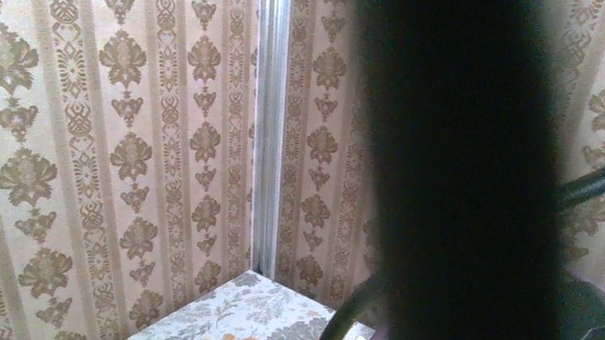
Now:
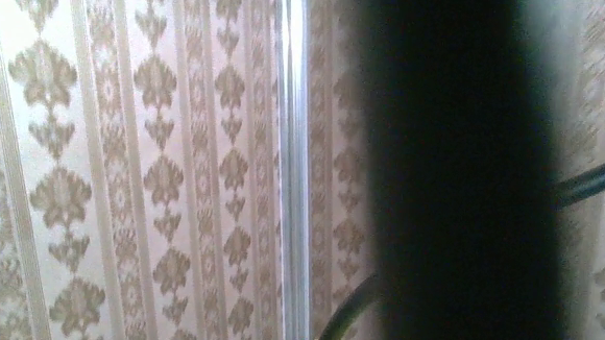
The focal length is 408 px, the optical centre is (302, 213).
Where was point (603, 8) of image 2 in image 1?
out of view
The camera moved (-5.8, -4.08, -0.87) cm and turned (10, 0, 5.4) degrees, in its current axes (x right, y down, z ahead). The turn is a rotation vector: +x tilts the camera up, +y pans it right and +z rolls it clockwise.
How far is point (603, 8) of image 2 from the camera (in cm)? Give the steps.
Match in image 1: out of view, so can't triangulate
Depth by eye: about 50.6 cm
